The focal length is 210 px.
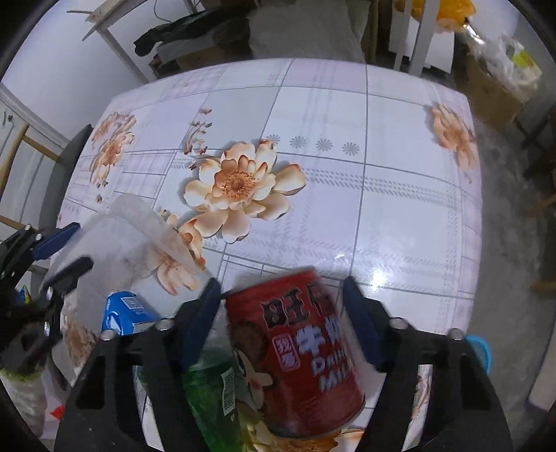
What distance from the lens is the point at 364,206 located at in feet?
0.47

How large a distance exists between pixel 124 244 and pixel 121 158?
0.426 feet

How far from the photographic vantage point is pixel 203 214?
0.16m

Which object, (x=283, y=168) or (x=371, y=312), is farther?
(x=283, y=168)

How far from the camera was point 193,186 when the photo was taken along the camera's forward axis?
0.567 ft

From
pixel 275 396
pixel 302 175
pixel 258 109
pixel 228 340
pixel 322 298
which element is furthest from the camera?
pixel 258 109

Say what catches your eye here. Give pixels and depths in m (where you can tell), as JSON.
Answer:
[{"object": "red milk can", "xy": [299, 351], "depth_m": 0.091}, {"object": "green bottle", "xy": [212, 392]}, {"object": "flowered cloth", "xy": [382, 194], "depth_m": 0.141}]

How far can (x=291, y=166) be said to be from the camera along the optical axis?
0.527 ft

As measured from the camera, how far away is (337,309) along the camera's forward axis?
0.13 meters

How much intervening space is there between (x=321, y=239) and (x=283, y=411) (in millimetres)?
107

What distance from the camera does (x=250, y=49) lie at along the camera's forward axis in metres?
0.69

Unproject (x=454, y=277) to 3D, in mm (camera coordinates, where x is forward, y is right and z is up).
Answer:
(115, 123, -35)

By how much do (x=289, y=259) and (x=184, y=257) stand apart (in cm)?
8.3

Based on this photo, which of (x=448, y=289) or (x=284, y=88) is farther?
(x=284, y=88)

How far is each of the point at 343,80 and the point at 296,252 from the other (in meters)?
0.18

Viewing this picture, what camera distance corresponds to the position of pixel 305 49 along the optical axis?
2.335ft

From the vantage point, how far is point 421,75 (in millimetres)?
314

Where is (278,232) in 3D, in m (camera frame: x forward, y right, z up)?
(0.148, -0.003, -0.002)
